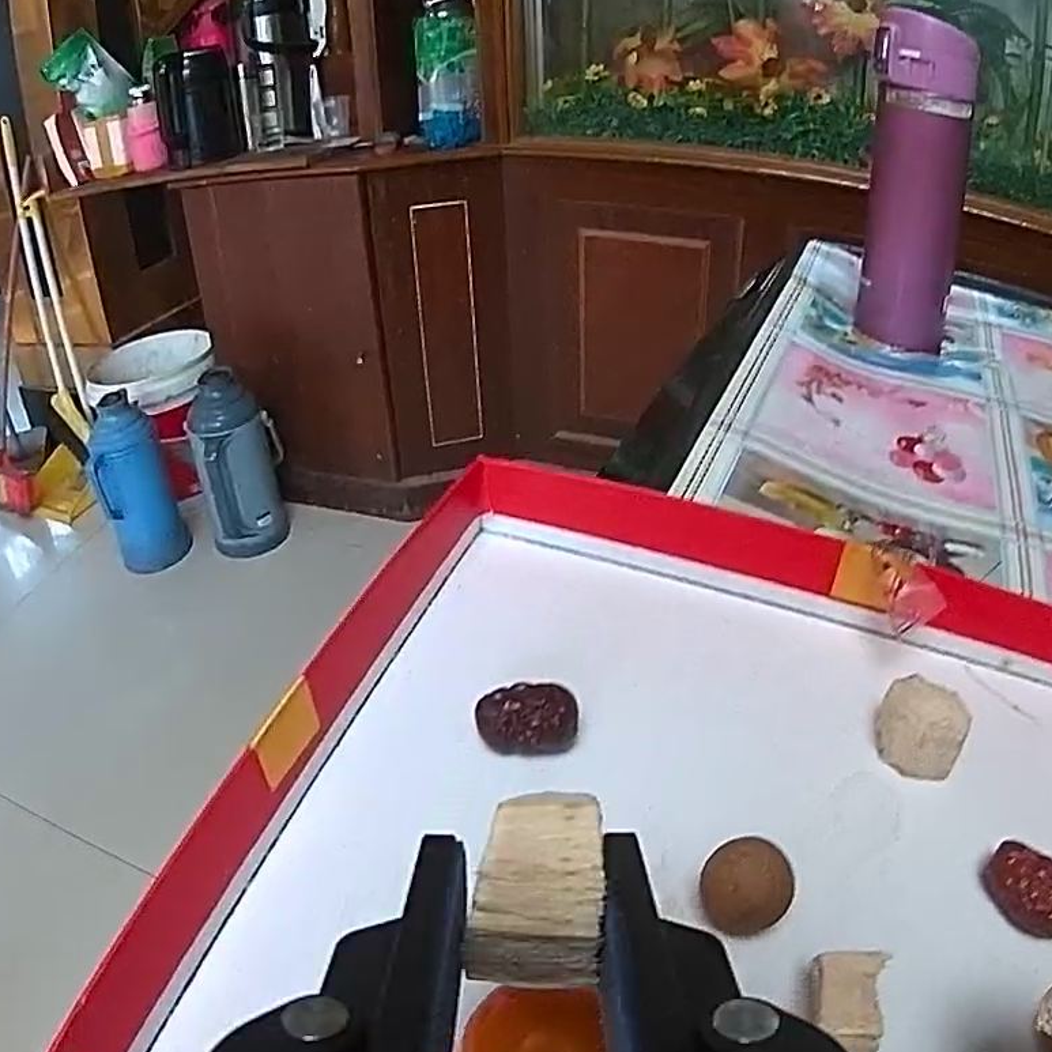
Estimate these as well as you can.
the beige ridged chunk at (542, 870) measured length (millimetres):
27
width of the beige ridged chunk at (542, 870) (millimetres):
17
